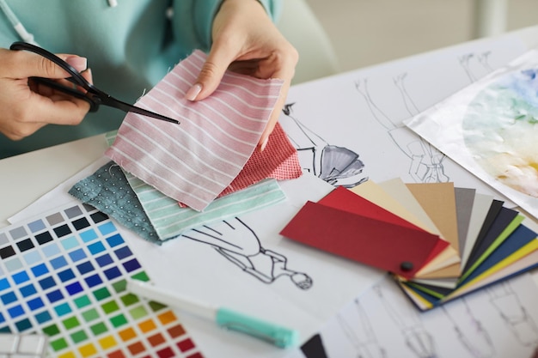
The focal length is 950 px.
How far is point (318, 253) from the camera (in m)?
0.703
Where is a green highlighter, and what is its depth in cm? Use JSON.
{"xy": [218, 314], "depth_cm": 65.8}
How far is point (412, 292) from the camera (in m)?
0.674
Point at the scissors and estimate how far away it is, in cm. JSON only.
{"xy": [85, 84], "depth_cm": 80.2}
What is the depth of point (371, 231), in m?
0.707
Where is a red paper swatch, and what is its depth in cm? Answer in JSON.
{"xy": [364, 238], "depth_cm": 70.3}
